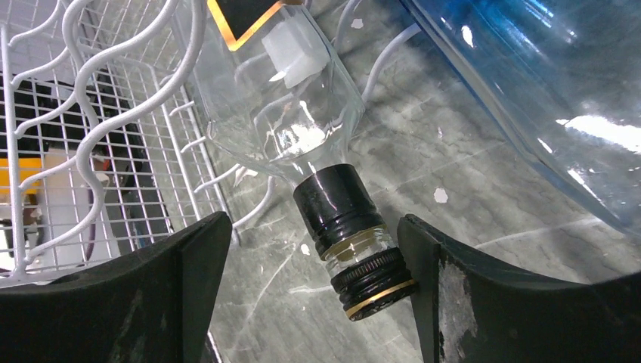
If a laser pointer's dot moved from the black cap @ [335, 203] to the blue bottle @ [543, 54] on a screen displaying this picture, would it travel right or left?
right
If I poke the left side of the blue bottle @ [543, 54], as seen in the image, does it move closer to the black cap @ [335, 203]?
no
Which of the blue bottle @ [543, 54] or the black cap @ [335, 203] survives longer if the picture is cropped downward from its top?
the black cap
